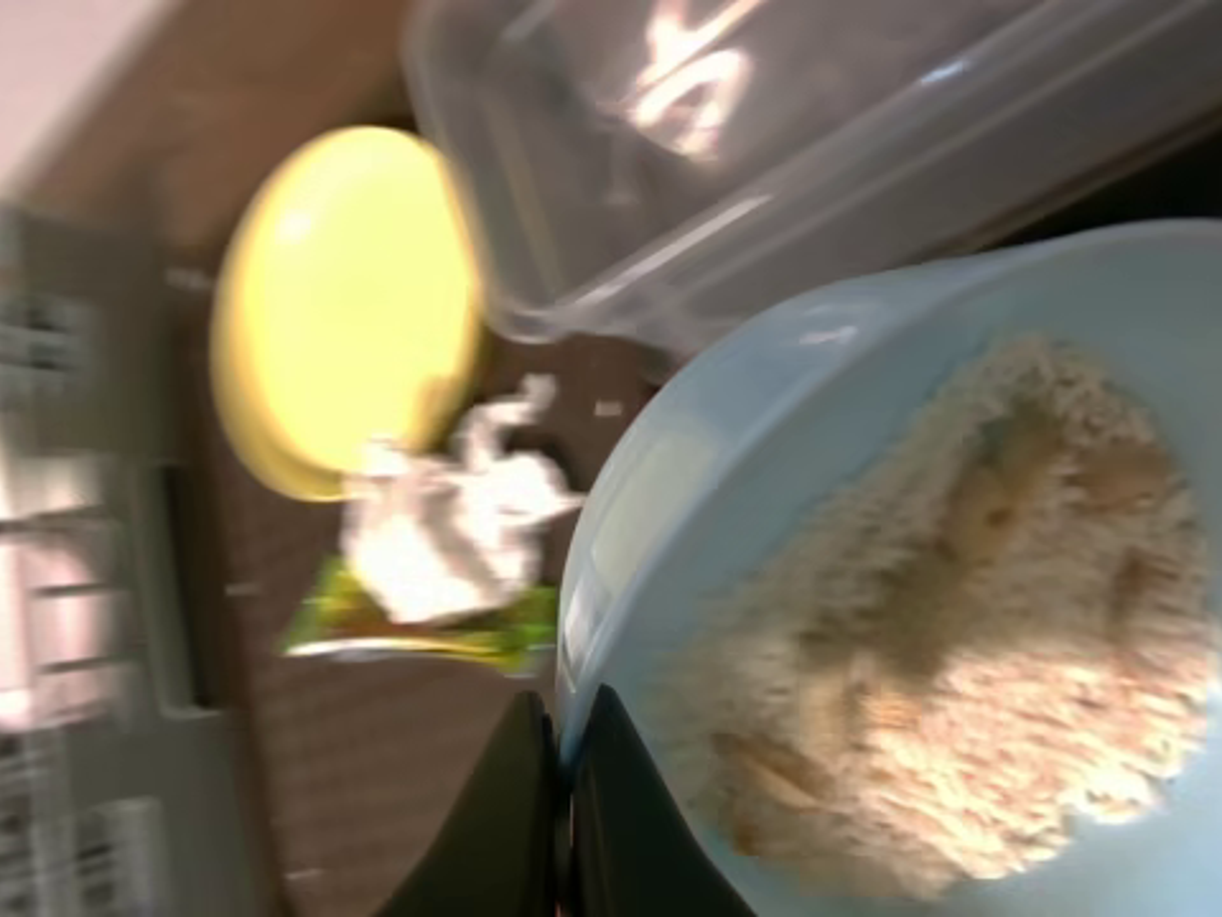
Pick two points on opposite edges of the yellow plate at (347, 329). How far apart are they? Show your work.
Physical span ≈ 17.1 cm
Opposite edges: (346, 131), (346, 469)
Span in the image = 469 - 131 = 338 px
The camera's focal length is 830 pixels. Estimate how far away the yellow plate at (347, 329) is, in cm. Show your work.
Depth = focal length × physical span / span in the image = 830 × 17.1 / 338 = 42.0 cm
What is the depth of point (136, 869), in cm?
40.5
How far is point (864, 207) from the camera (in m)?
0.238
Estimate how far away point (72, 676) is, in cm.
41.7
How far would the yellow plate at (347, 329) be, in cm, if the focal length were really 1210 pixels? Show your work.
Depth = focal length × physical span / span in the image = 1210 × 17.1 / 338 = 61.2 cm
